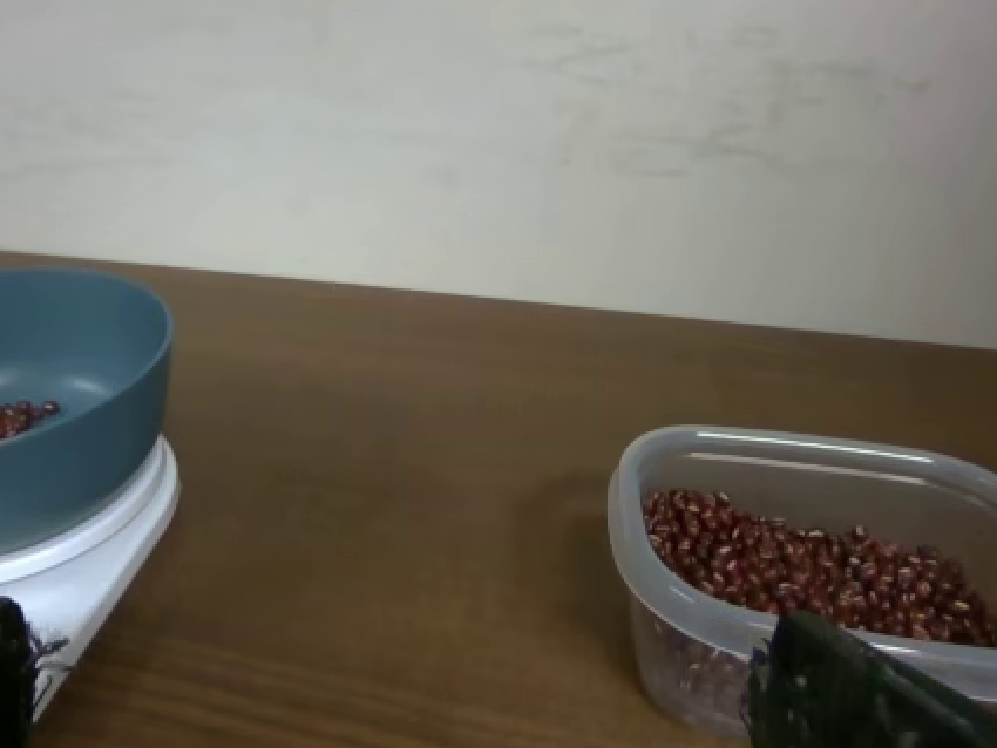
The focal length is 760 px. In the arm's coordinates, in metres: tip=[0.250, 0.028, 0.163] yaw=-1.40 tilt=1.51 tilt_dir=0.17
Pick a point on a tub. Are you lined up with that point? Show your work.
Tub: at (683, 643)
Spot straight below the gripper: below the image
Offset right in the image ~ 0.095 m
Offset up in the image ~ 0.115 m
Image right, in the arm's axes = (cos(yaw), sin(yaw)) = (cos(-1.40), sin(-1.40)) = (0.170, -0.985)
Image up, in the arm's axes = (-sin(yaw), cos(yaw)) = (0.985, 0.170)
Move = offset right * image right + offset up * image up = 0.095 * (0.170, -0.985) + 0.115 * (0.985, 0.170) = (0.129, -0.074) m
New position = tip + move = (0.250, 0.028) + (0.129, -0.074) = (0.379, -0.046) m
Distance to move = sqrt(0.129**2 + (-0.074)**2) = 0.149 m
Lined up (within 0.02 m)? 0.149 >= 0.02, so no
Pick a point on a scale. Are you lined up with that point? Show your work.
Scale: at (111, 540)
Spot straight below the gripper: below the image
Offset right in the image ~ -0.128 m
Offset up in the image ~ 0.189 m
Image right, in the arm's axes = (cos(yaw), sin(yaw)) = (cos(-1.40), sin(-1.40)) = (0.170, -0.985)
Image up, in the arm's axes = (-sin(yaw), cos(yaw)) = (0.985, 0.170)
Move = offset right * image right + offset up * image up = -0.128 * (0.170, -0.985) + 0.189 * (0.985, 0.170) = (0.164, 0.158) m
New position = tip + move = (0.250, 0.028) + (0.164, 0.158) = (0.414, 0.186) m
Distance to move = sqrt(0.164**2 + 0.158**2) = 0.228 m
Lined up (within 0.02 m)? 0.228 >= 0.02, so no
